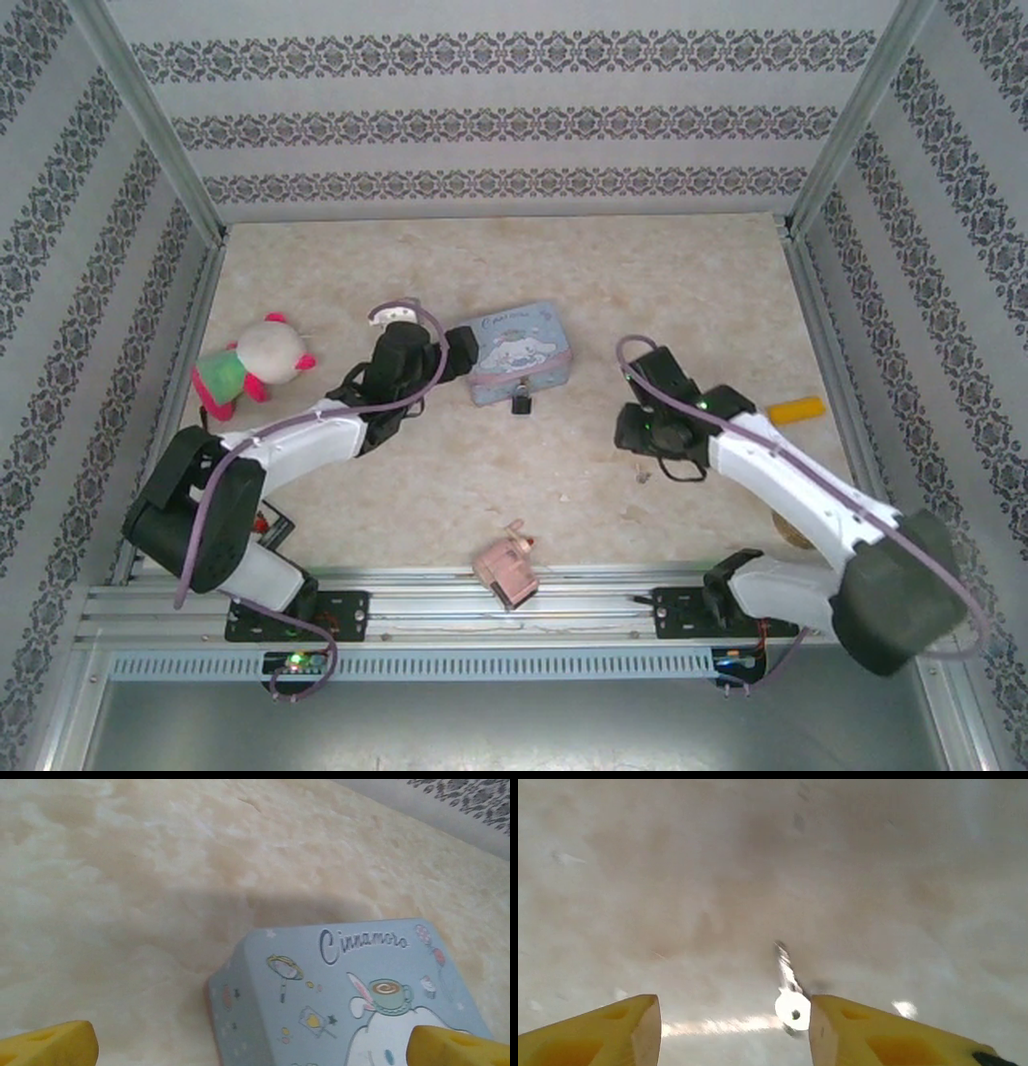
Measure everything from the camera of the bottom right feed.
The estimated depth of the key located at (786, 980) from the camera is eighteen centimetres.
